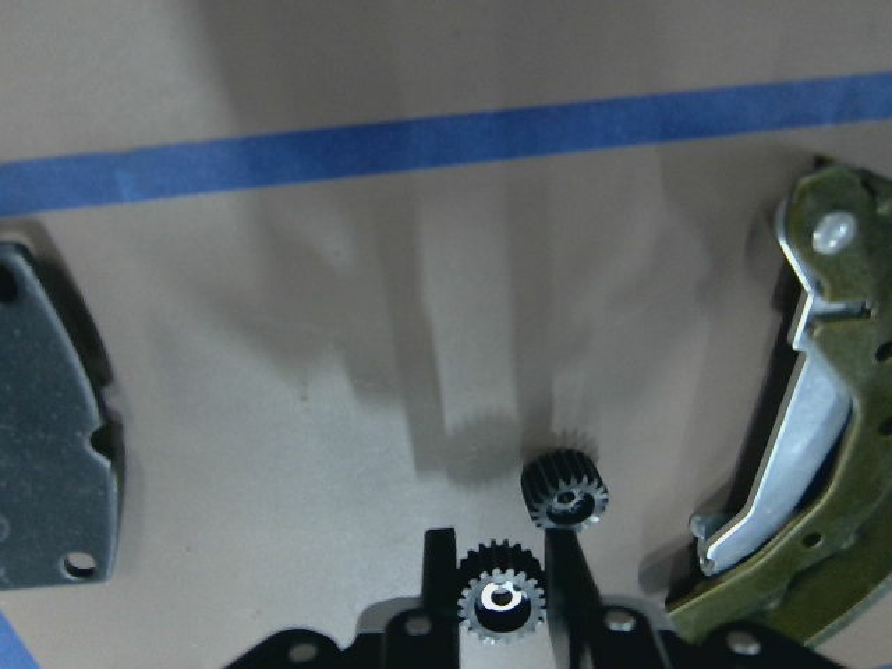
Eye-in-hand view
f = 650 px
- the brown paper located at (x=349, y=278) fingertip range: 8.1 centimetres
- vertical error from the tool axis to the bearing gear located at (x=498, y=602), wrist view: down: 0.7 centimetres
- lateral move to align with the brake shoe located at (x=823, y=418): right: 8.3 centimetres
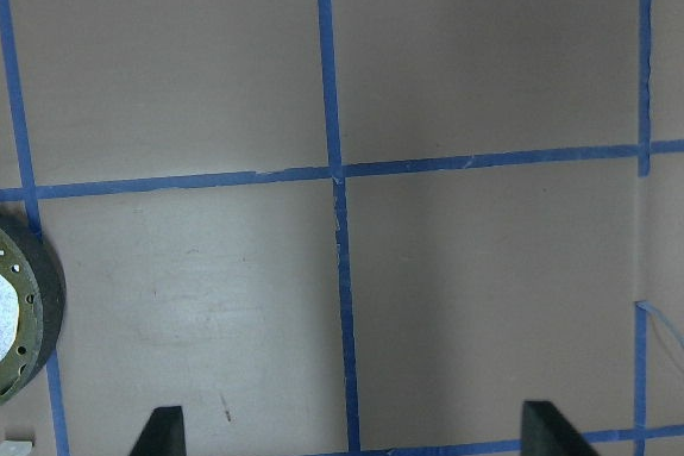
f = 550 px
- the brake shoe located at (x=23, y=305) fingertip range: 34.7 centimetres
